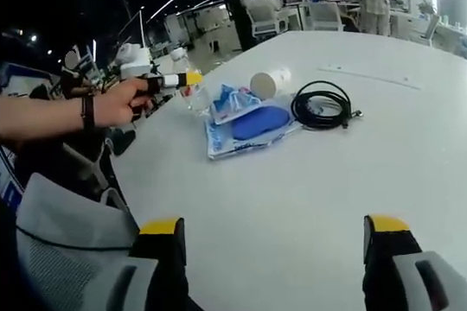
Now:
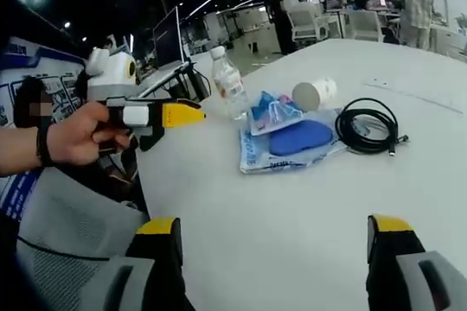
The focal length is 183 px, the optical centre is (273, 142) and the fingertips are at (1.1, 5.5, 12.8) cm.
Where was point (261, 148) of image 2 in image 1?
[225, 135]
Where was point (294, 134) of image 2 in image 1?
[255, 119]
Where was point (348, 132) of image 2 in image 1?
[303, 113]
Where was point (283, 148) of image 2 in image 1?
[245, 132]
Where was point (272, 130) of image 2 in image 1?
[234, 118]
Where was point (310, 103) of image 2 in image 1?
[267, 91]
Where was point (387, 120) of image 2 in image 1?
[339, 99]
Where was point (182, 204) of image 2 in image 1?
[159, 194]
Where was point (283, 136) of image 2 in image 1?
[244, 123]
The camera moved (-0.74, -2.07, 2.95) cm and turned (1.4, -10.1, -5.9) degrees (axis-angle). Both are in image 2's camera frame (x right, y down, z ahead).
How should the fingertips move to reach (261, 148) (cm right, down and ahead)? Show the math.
Match in image 1: (225, 135)
Lens distortion: small
With the camera's turn undone = (225, 135) rotated by (-1.4, 10.1, 5.9) degrees = (259, 136)
Parallax in y = 136 - 148 = -12 px
Pixels from centre = 136 - 142 = -6 px
Depth = (focal length * move down - pixels from centre * move ahead) / parallax = (183 * (-2.07) - (-6) * 2.95) / (-12) = (-378.81 - (-17.7)) / (-12) = -361.11 / (-12) = 30.1 cm
Right of the camera = (x - centre x) * depth / focal length = (261 - 273) * 30.1 / 183 = -2.0 cm
Down from the camera = (y - centre y) * depth / focal length = (148 - 142) * 30.1 / 183 = 1.0 cm
From the fingertips = (right, down, depth) - fingertips = (-2.0, 1.0, 30.1) - (1.1, 5.5, 12.8) = (-3.1, -4.5, 17.3) cm
Between the fingers? no
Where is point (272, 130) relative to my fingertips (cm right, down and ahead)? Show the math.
Match in image 1: (234, 118)
Lens distortion: small
With the camera's turn undone = (234, 118) rotated by (-1.4, 10.1, 5.9) degrees = (269, 121)
Parallax in y = 121 - 130 = -9 px, too small to triangulate
Depth by eye: about 31.4 cm
Right of the camera = (x - centre x) * depth / focal length = (272 - 273) * 31.4 / 183 = -0.2 cm
Down from the camera = (y - centre y) * depth / focal length = (130 - 142) * 31.4 / 183 = -2.1 cm
From the fingertips = (right, down, depth) - fingertips = (-0.2, -2.1, 31.4) - (1.1, 5.5, 12.8) = (-1.3, -7.6, 18.6) cm
Between the fingers? no
